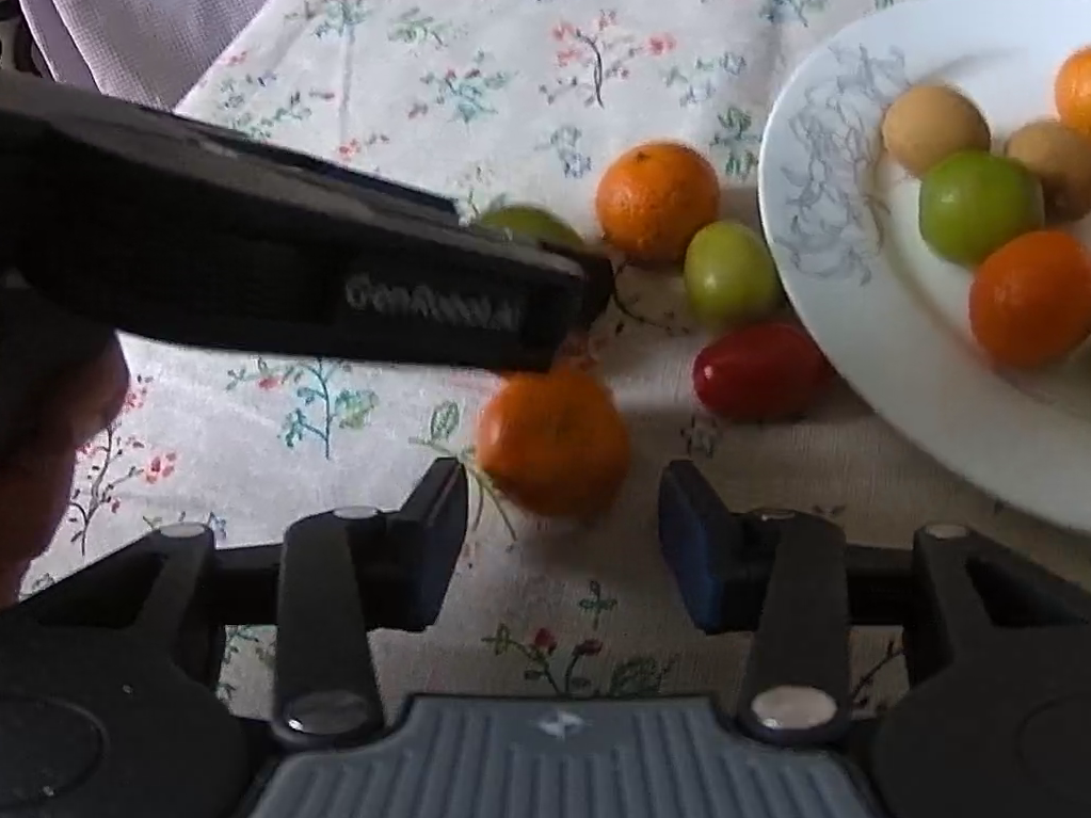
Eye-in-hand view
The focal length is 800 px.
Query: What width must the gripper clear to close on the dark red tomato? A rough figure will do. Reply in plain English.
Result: The dark red tomato is approximately 2 centimetres in width.
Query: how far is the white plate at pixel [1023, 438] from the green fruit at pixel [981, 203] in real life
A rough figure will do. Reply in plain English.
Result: The green fruit at pixel [981, 203] and the white plate at pixel [1023, 438] sit about 6 centimetres from each other.
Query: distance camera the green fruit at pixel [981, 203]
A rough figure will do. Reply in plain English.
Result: In this image, the depth of the green fruit at pixel [981, 203] is roughly 17 centimetres.
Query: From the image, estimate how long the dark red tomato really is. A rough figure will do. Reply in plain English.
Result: The maximum extent of the dark red tomato is roughly 3 centimetres.
